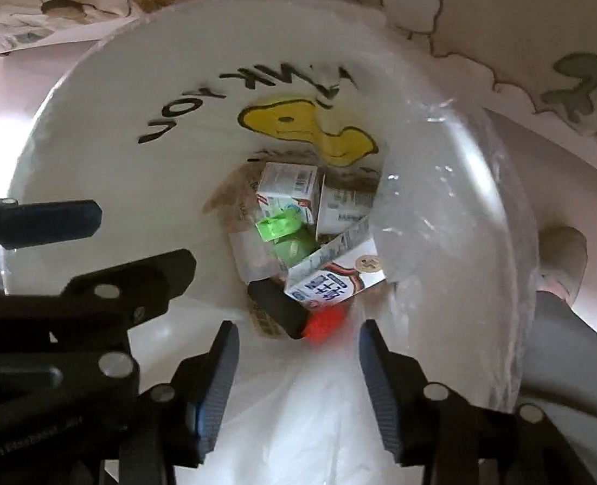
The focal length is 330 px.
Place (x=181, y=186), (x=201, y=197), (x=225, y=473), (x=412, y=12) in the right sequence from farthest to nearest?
(x=201, y=197), (x=181, y=186), (x=225, y=473), (x=412, y=12)

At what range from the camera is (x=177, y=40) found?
0.353 feet

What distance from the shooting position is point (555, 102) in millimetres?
72

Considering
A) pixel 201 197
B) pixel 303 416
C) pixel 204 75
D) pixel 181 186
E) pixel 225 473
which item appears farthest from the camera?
pixel 201 197

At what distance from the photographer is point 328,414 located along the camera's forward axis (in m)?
0.212

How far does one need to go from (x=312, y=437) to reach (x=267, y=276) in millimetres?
194

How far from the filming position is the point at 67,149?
5.52 inches

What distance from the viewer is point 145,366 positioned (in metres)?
0.209

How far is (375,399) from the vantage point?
9.2 cm

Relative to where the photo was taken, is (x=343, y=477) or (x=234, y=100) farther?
(x=234, y=100)

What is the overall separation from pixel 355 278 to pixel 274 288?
0.309ft

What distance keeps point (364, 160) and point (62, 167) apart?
186 mm

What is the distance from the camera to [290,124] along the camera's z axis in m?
0.207

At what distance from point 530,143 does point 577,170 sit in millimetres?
70

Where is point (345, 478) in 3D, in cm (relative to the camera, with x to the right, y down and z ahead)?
(2.5, 12.7, 14.5)

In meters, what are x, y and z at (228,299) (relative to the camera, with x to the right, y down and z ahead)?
(-0.071, 0.057, 0.328)

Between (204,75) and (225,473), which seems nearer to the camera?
(204,75)

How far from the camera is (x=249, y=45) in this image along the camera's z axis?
113 millimetres

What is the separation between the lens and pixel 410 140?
103 millimetres

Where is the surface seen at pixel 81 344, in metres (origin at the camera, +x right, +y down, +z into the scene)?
(-0.054, 0.025, 0.067)

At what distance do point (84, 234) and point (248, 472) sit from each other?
0.559 feet

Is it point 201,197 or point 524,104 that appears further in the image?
point 201,197

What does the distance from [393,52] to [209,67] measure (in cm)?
9.3
